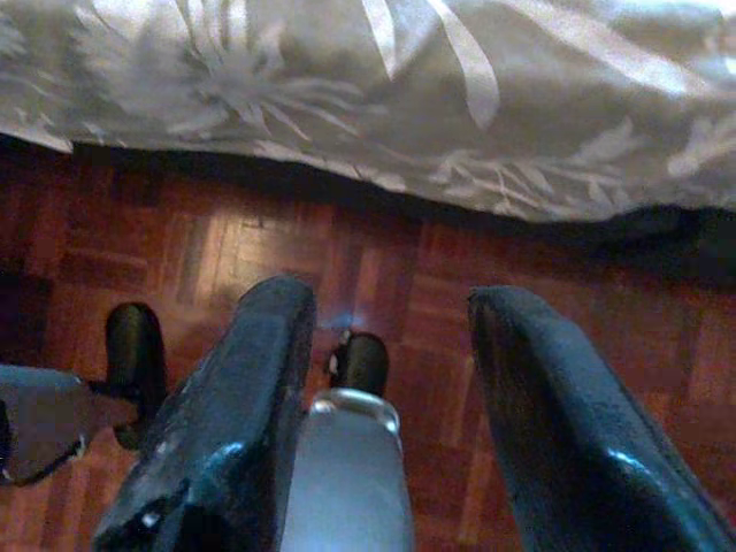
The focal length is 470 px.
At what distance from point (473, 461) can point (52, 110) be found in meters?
0.666

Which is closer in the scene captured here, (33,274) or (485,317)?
(485,317)

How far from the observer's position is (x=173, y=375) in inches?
26.68

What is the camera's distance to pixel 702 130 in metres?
0.260

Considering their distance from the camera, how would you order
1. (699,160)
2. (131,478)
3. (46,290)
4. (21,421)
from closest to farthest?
(131,478) → (699,160) → (21,421) → (46,290)

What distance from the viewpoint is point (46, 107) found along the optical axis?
14.26 inches

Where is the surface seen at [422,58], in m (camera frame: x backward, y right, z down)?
(-0.249, 0.033, -0.116)

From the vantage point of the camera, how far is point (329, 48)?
0.252m

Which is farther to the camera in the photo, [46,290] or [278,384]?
[46,290]

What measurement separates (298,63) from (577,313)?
59.1 centimetres

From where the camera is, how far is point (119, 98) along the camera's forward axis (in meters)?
0.330

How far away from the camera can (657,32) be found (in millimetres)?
230

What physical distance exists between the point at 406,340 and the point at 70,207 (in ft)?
1.754

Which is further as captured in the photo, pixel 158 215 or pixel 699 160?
pixel 158 215

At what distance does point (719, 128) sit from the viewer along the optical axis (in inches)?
10.14

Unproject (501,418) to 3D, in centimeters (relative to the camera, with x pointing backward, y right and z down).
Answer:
(-8.6, 2.6, 2.7)

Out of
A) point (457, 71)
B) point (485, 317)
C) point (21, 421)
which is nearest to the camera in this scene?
point (485, 317)

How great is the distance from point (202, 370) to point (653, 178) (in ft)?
1.140

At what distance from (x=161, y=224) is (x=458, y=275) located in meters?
0.446

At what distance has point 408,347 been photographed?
26.94 inches

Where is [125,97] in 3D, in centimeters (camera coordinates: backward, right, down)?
(-32.7, -16.8, -12.4)

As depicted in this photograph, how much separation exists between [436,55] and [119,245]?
0.596 meters

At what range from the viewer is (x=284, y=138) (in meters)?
0.363
